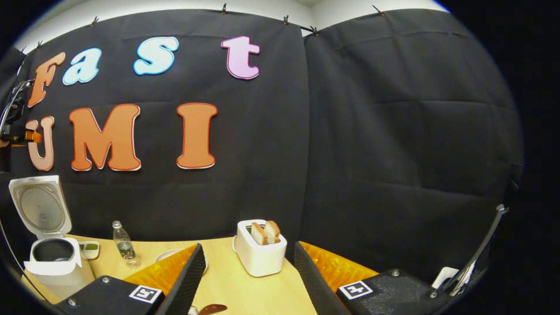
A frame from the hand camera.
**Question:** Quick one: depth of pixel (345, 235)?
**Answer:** Close to 76.5 centimeters.

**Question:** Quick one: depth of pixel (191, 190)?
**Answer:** Close to 72.4 centimeters.

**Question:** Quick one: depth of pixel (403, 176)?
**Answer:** Close to 61.0 centimeters.

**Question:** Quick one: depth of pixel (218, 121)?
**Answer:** Close to 73.3 centimeters.

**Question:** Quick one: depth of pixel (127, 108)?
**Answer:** Close to 52.8 centimeters.

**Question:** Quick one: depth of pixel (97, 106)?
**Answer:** Close to 45.0 centimeters.

